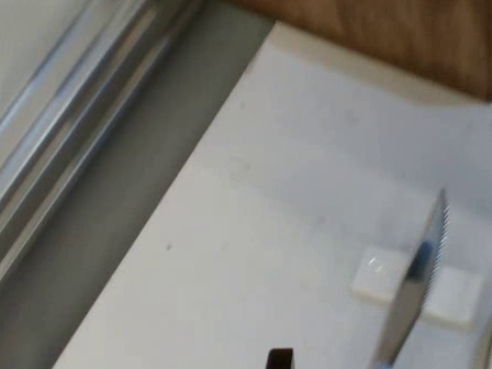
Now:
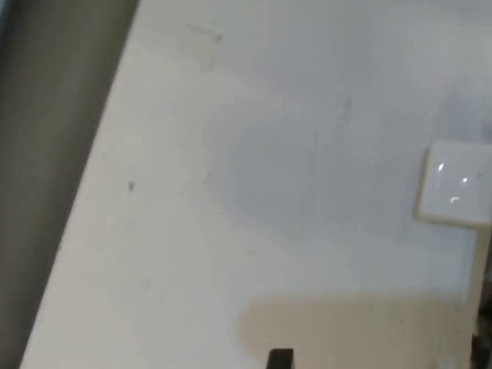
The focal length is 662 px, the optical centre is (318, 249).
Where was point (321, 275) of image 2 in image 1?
[280, 323]
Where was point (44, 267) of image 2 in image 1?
[91, 300]
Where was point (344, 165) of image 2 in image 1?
[310, 254]
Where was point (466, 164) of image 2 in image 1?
[385, 262]
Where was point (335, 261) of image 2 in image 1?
[292, 316]
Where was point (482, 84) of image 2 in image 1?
[406, 218]
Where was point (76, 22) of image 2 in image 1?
[157, 145]
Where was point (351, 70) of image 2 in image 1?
[327, 198]
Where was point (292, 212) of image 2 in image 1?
[270, 280]
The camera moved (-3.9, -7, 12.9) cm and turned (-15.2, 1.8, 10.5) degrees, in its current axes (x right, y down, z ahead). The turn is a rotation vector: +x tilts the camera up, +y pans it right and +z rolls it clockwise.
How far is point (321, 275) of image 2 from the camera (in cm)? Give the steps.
In image 1: (280, 323)
Lens distortion: small
With the camera's turn undone = (280, 323) rotated by (15.2, -1.8, -10.5) degrees = (257, 155)
Shift in y = 155 − 275 = -120 px
Pixels from centre = 155 − 249 = -94 px
Depth = (focal length × move down − pixels from centre × move ahead) ÷ shift = (662 × (-7) − (-94) × 12.9) ÷ (-120) = (-4634 − (-1212.6)) ÷ (-120) = -3421.4 ÷ (-120) = 28.5 cm
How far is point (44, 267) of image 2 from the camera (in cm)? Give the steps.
In image 1: (91, 300)
Lens distortion: small
With the camera's turn undone = (91, 300) rotated by (15.2, -1.8, -10.5) degrees = (63, 167)
Shift in y = 167 − 267 = -100 px
Pixels from centre = 167 − 249 = -82 px
Depth = (focal length × move down − pixels from centre × move ahead) ÷ shift = (662 × (-7) − (-82) × 12.9) ÷ (-100) = (-4634 − (-1057.8)) ÷ (-100) = -3576.2 ÷ (-100) = 35.8 cm
